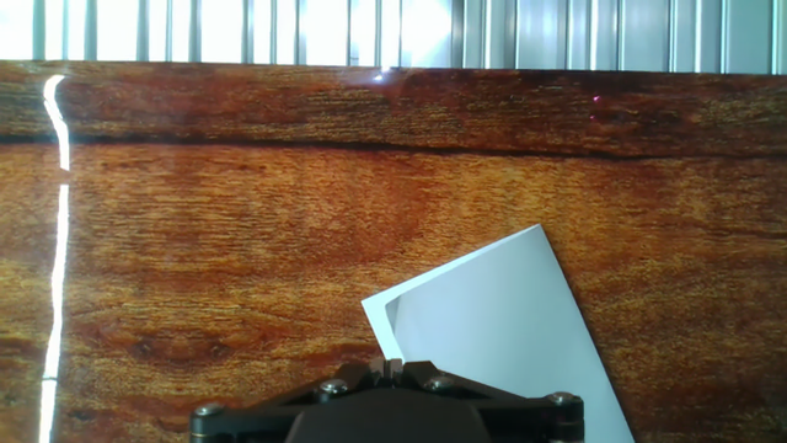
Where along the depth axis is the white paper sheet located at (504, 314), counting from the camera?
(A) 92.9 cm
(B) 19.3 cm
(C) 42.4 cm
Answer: C
